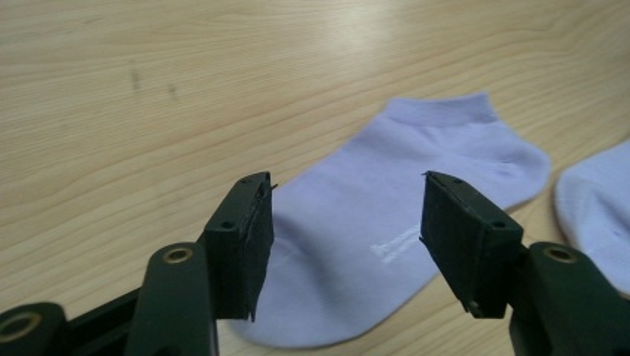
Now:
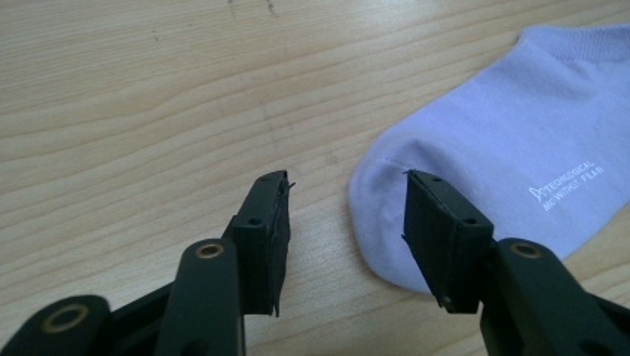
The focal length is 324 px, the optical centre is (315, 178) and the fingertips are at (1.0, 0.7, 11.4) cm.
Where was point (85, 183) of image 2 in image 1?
out of view
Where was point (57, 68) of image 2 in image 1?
out of view
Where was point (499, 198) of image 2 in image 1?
[342, 259]
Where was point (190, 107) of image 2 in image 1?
[90, 190]
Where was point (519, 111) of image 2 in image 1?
[377, 174]
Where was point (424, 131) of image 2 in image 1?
[294, 199]
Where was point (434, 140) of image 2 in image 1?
[298, 207]
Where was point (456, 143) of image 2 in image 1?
[318, 208]
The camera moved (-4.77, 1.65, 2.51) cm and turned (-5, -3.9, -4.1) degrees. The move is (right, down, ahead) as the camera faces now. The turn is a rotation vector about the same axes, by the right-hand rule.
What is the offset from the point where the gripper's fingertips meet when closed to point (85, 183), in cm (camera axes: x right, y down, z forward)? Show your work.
In image 1: out of view, so can't triangulate
Depth ≈ 13.3 cm
Right of the camera ≈ -9.6 cm
Down from the camera ≈ 0.2 cm
From the fingertips = (right, down, depth) - fingertips = (-9.6, 0.2, 13.3) - (1.0, 0.7, 11.4) = (-10.6, -0.5, 1.9) cm
Would the fingertips close on that exact spot? no
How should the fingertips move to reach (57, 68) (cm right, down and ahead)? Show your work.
In image 1: out of view, so can't triangulate
Depth ≈ 15.8 cm
Right of the camera = (x - centre x) · depth / focal length = (57 - 315) · 15.8 / 324 = -12.6 cm
Down from the camera = (y - centre y) · depth / focal length = (68 - 178) · 15.8 / 324 = -5.4 cm
From the fingertips = (right, down, depth) - fingertips = (-12.6, -5.4, 15.8) - (1.0, 0.7, 11.4) = (-13.6, -6.1, 4.4) cm
Would the fingertips close on that exact spot? no
